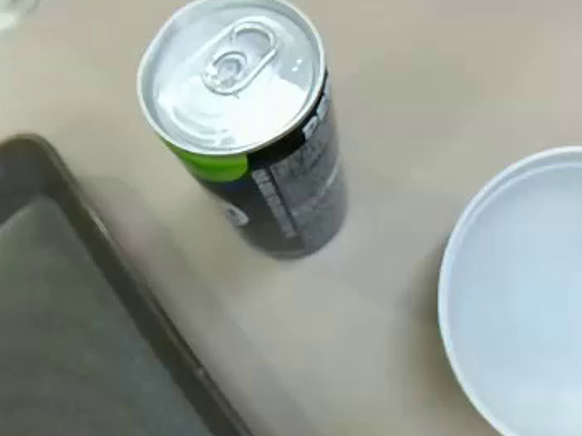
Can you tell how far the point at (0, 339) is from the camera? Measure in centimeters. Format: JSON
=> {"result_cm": 23.4}
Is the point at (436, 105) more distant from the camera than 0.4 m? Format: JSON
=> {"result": false}
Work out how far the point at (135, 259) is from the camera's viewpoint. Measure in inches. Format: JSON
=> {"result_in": 9.9}
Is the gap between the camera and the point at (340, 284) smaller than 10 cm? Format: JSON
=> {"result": false}
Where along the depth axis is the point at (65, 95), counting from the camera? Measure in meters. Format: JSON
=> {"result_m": 0.277}
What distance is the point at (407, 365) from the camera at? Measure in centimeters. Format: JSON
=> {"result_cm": 23.7}
